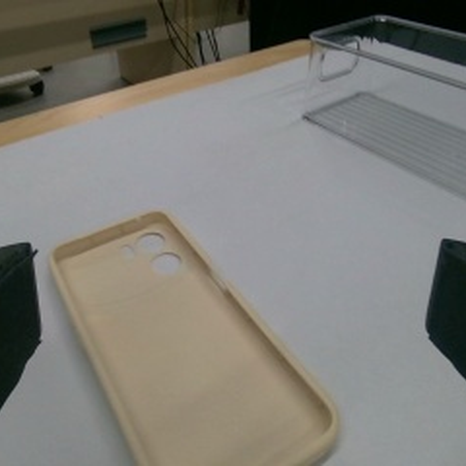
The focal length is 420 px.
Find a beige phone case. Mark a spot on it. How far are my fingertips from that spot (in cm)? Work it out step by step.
Where the fingertips would meet: pixel (224, 261), depth ≈ 11.4 cm
Beige phone case: pixel (220, 402), depth ≈ 18.6 cm
Forward = object depth − fingertip depth = 18.6 − 11.4 = 7.2 cm
Right of the fingertips ≈ 0.4 cm
Down from the fingertips ≈ 6.7 cm
Distance = √(forward² + right² + down²) = √(7.2² + 0.4² + 6.7²) = 9.8 cm
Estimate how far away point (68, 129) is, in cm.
39.0
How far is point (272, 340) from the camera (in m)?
0.20
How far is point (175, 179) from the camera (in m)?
0.32
